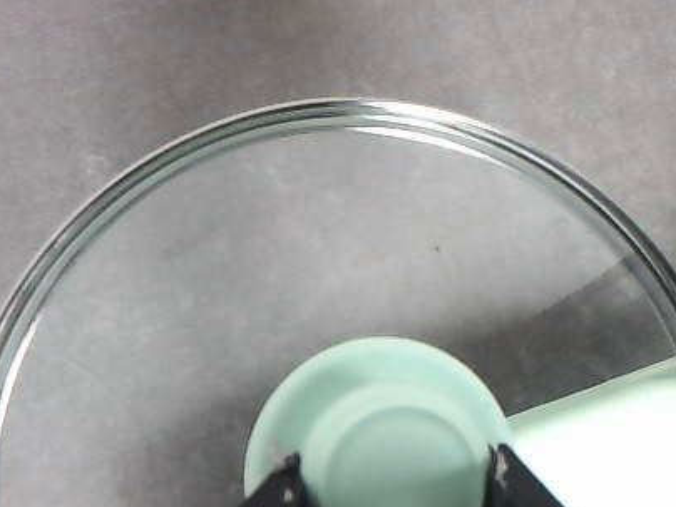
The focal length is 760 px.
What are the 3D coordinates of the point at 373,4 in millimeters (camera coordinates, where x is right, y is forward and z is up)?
(19, 395, 127)

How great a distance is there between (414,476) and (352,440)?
0.41 inches

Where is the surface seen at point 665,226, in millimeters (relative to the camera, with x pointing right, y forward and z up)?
(164, 373, 14)

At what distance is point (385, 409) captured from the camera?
112mm

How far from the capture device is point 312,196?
1.224ft

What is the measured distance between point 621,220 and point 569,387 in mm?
216

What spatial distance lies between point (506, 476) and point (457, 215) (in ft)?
0.90

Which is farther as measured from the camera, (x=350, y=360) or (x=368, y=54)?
(x=368, y=54)

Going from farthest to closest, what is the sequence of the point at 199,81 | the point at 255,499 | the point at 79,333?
the point at 199,81, the point at 79,333, the point at 255,499

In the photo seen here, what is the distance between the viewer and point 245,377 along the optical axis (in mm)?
354

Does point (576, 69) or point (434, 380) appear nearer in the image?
point (434, 380)

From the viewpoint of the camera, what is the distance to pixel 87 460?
13.54 inches

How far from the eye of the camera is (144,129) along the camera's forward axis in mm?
377

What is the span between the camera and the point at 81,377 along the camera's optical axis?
0.35 metres

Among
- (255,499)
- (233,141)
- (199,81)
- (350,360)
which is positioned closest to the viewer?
(255,499)

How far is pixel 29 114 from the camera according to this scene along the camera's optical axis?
0.38 metres

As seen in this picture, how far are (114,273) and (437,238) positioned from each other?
0.15 metres

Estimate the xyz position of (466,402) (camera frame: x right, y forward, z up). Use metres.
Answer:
(0.020, 0.118, -0.024)

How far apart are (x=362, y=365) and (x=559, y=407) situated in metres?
0.17

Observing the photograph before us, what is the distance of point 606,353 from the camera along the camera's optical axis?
36.0cm

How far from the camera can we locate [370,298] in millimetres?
363

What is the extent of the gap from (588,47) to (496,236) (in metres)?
0.11

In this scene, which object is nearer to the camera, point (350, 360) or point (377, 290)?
point (350, 360)
